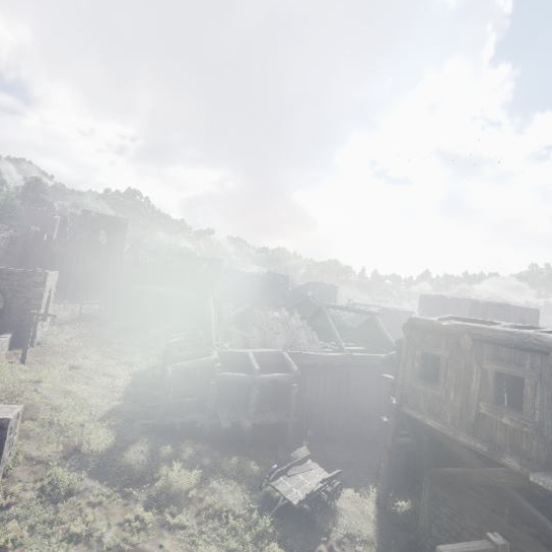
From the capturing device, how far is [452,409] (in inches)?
392

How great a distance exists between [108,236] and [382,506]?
44.1 meters

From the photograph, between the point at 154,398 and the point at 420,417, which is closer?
the point at 420,417

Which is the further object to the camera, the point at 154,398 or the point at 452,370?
the point at 154,398

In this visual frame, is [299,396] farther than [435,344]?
Yes

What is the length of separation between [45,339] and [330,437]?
2326 cm

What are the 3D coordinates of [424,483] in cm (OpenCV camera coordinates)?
(552, 770, 1270)

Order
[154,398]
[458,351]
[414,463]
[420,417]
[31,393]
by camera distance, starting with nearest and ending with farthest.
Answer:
[458,351]
[420,417]
[31,393]
[414,463]
[154,398]

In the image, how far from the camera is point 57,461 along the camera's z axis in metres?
13.0

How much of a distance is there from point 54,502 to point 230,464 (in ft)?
21.5

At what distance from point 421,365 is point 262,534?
8.24 m

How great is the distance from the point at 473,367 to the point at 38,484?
48.9 ft

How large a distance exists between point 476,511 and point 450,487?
95 cm

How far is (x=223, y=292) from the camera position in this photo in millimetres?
64029

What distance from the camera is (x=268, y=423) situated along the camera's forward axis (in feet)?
59.7

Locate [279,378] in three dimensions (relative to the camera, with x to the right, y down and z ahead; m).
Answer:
(0.18, 5.71, 18.51)

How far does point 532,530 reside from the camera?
974cm

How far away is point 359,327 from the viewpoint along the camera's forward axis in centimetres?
2969

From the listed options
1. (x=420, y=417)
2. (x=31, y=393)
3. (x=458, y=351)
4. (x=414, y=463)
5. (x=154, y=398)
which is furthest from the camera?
(x=154, y=398)

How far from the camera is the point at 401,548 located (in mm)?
12947

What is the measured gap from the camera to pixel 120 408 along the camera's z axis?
17882mm

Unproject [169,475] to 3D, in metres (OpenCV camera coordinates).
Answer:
(-4.13, 7.71, 13.01)

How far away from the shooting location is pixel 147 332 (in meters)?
34.3
